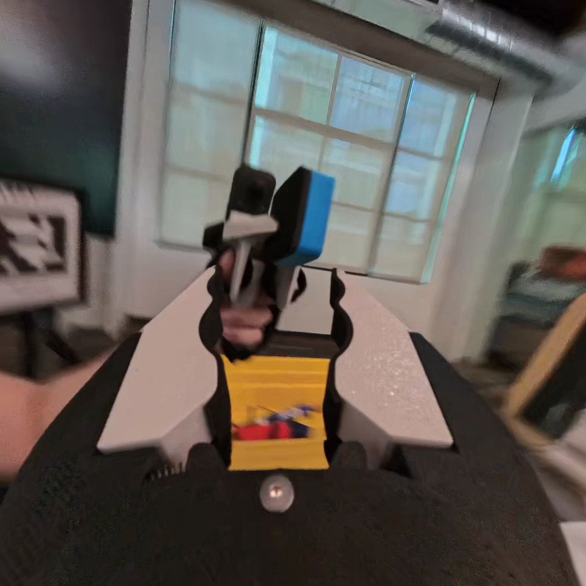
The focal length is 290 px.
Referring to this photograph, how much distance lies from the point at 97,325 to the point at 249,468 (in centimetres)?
265.5

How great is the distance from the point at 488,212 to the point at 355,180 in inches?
54.09

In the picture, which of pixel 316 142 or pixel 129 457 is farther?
pixel 316 142

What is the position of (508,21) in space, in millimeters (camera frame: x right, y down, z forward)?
(1591, -2018, 2212)

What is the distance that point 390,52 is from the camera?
2.754m

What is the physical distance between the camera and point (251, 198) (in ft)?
0.998

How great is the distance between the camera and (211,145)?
8.656 ft

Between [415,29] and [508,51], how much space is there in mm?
781

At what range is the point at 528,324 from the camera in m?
3.130

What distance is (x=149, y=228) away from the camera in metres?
2.591

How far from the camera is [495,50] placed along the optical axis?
229.1 cm

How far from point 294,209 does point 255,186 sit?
16.3 cm

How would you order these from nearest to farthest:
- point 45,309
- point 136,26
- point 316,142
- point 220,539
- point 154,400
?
point 220,539 → point 154,400 → point 45,309 → point 136,26 → point 316,142

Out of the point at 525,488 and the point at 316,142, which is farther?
the point at 316,142

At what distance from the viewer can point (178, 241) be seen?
2.729 m

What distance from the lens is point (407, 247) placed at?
333.4 centimetres

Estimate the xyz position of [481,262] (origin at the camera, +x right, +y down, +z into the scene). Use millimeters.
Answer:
(1904, -309, 3027)

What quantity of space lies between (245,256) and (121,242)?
260.9cm

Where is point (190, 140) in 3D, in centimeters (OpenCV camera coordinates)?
(-94.3, -138.8, 258.5)

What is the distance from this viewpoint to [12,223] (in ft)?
1.974

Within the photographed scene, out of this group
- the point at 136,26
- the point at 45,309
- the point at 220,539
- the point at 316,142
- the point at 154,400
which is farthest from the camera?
the point at 316,142

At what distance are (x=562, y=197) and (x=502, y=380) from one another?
2.463 m

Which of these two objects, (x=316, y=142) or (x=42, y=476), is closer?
(x=42, y=476)
